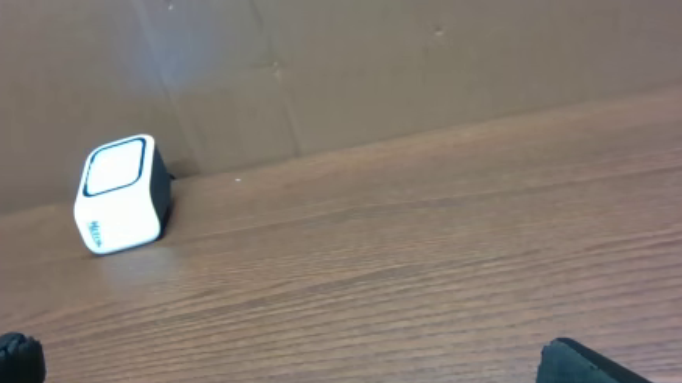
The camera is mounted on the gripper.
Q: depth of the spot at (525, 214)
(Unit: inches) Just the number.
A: 17.1
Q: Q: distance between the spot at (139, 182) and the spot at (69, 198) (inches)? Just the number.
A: 11.3
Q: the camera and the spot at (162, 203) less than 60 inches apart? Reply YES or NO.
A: YES
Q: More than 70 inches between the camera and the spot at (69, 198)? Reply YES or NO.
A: NO
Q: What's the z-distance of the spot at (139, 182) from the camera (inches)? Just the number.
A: 21.3
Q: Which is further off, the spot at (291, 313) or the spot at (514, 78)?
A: spot at (514, 78)
